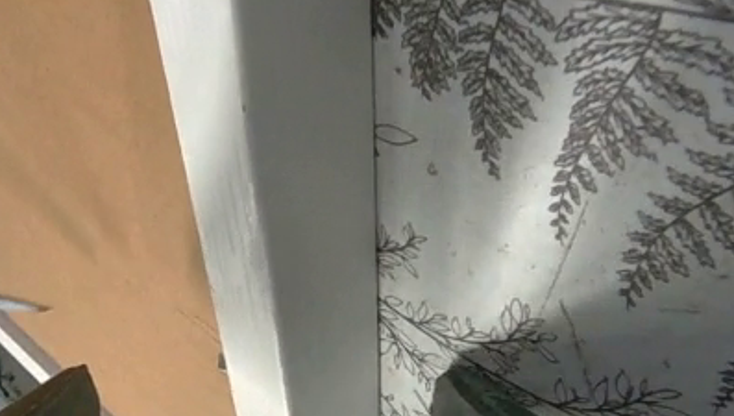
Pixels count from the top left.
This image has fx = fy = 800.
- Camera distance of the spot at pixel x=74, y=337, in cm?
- 26.9 cm.
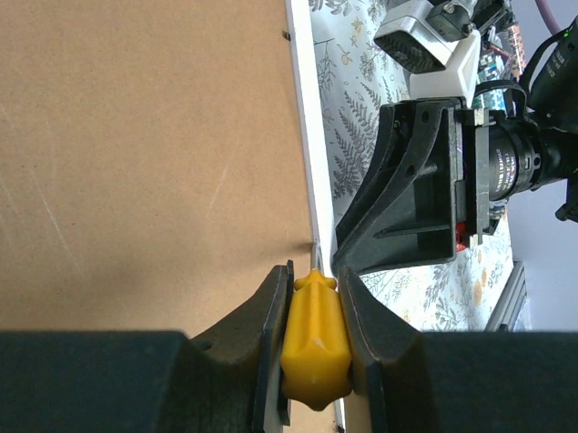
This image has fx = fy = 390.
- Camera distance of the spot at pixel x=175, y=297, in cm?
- 16.8 cm.
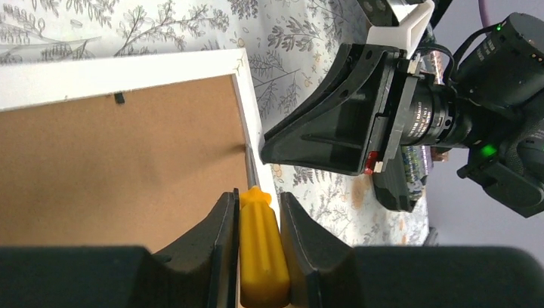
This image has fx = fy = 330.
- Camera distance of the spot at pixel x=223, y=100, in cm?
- 23.0 cm.
